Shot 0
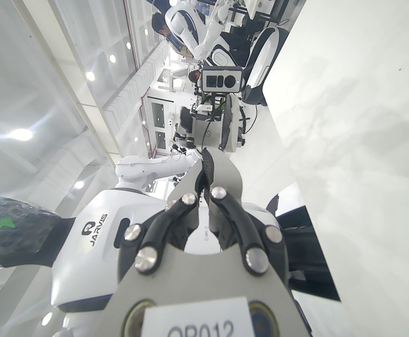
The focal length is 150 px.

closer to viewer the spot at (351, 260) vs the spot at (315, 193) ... the spot at (351, 260)
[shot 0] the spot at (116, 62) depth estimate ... 436.3 centimetres
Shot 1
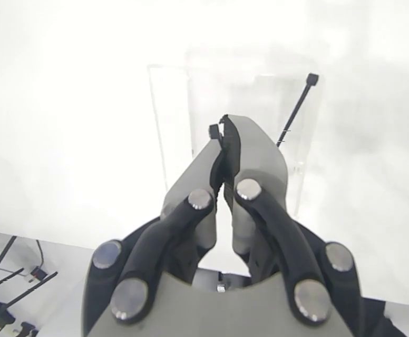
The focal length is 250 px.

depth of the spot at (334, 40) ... 11.8 centimetres
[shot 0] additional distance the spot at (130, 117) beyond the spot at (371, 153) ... 506.4 centimetres
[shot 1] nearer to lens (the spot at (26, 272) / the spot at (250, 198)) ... the spot at (250, 198)
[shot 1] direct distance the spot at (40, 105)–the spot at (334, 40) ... 25.7 centimetres
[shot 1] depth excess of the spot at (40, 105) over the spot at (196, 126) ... 5.0 centimetres
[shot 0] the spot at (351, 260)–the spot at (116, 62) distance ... 603.0 centimetres
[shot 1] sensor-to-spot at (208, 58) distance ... 15.0 centimetres
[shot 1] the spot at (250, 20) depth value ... 12.7 centimetres
